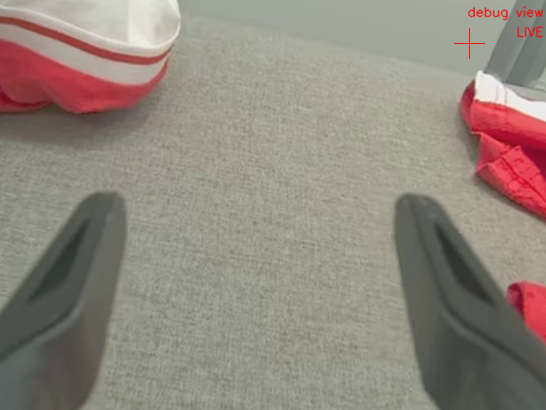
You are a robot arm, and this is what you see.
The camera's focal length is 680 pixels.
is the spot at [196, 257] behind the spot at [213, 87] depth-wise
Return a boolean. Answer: false
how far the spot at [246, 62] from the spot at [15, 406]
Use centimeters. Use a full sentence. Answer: The vector from the spot at [246, 62] to the spot at [15, 406] has a length of 32.5 cm.
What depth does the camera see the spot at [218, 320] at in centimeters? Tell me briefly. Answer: The spot at [218, 320] sits 22.6 cm from the camera.
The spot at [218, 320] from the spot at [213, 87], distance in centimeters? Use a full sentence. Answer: The Euclidean distance from the spot at [218, 320] to the spot at [213, 87] measures 15.5 cm.
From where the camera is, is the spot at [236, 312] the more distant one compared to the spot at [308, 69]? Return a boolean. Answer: false
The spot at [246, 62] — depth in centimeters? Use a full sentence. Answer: Looking through the camera, the spot at [246, 62] is about 37.9 cm away.
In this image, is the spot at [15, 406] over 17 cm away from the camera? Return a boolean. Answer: false
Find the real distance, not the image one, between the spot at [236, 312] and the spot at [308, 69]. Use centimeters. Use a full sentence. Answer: The segment joining the spot at [236, 312] and the spot at [308, 69] has a length of 20.4 cm.
